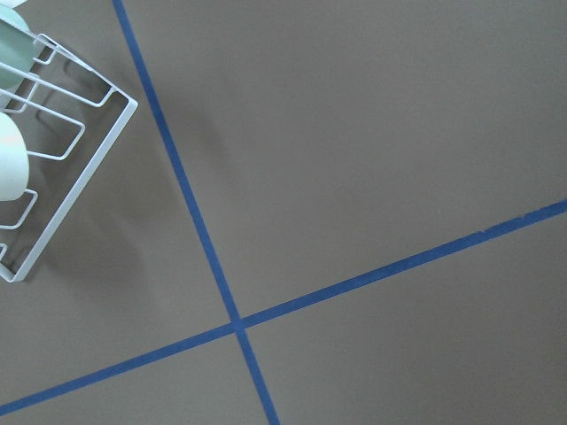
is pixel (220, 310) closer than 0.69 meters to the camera yes
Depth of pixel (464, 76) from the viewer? approx. 0.356 meters
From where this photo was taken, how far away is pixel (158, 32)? approx. 0.412 meters
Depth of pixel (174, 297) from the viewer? approx. 0.397 meters
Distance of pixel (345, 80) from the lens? approx. 0.375 meters
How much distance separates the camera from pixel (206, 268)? approx. 0.393 meters
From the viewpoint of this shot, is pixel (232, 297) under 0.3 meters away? no
